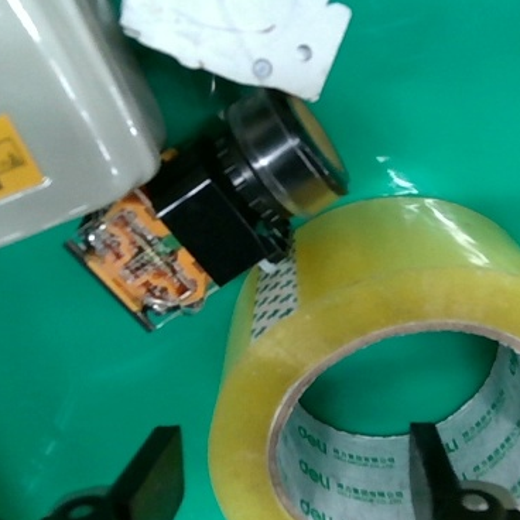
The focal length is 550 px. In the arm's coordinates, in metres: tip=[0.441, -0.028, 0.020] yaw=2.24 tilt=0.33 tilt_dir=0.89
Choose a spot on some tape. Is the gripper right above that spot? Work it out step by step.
Tape: pixel (315, 495)
Spot straight below the gripper: (296, 447)
Gap right in the image ≈ 0.005 m
Gap up in the image ≈ -0.015 m
Image right, in the arm's axes = (cos(yaw), sin(yaw)) = (cos(2.24), sin(2.24)) = (-0.620, 0.784)
Image up, in the arm's axes = (-sin(yaw), cos(yaw)) = (-0.784, -0.620)
Move = gap right × image right + gap up × image up = 0.005 × (-0.620, 0.784) + (-0.015) × (-0.784, -0.620) = (0.009, 0.013) m
New position = tip + move = (0.441, -0.028) + (0.009, 0.013) = (0.450, -0.015) m
Distance to move = √(0.009² + 0.013²) = 0.016 m
Lined up (within 0.02 m)? 0.016 < 0.02, so yes
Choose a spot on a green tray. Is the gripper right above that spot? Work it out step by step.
Green tray: pixel (516, 79)
Spot straight below the gripper: (296, 447)
Gap right in the image ≈ 0.067 m
Gap up in the image ≈ 0.101 m
Image right, in the arm's axes = (cos(yaw), sin(yaw)) = (cos(2.24), sin(2.24)) = (-0.620, 0.784)
Image up, in the arm's axes = (-sin(yaw), cos(yaw)) = (-0.784, -0.620)
Move = gap right × image right + gap up × image up = 0.067 × (-0.620, 0.784) + 0.101 × (-0.784, -0.620) = (-0.121, -0.010) m
New position = tip + move = (0.441, -0.028) + (-0.121, -0.010) = (0.320, -0.038) m
Distance to move = √((-0.121)² + (-0.010)²) = 0.121 m
Lined up (within 0.02 m)? 0.121 ≥ 0.02, so no
